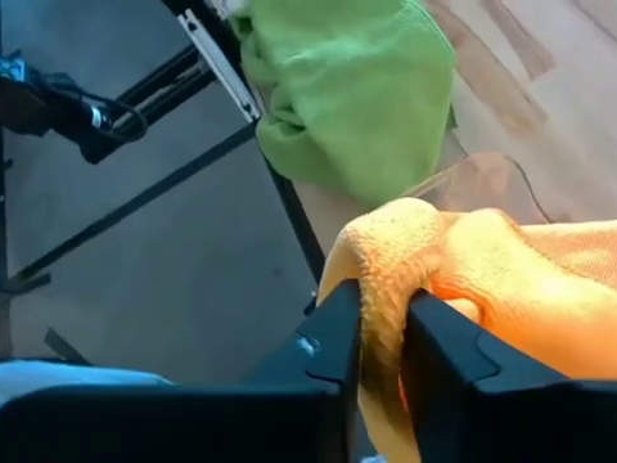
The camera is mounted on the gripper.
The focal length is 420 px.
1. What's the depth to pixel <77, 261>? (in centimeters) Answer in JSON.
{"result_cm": 208.1}
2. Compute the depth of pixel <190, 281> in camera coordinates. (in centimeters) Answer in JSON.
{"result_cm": 173.9}
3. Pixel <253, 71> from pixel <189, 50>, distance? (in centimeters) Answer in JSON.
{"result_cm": 23.3}
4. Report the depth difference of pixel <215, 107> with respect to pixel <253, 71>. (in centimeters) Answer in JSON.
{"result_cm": 153.8}
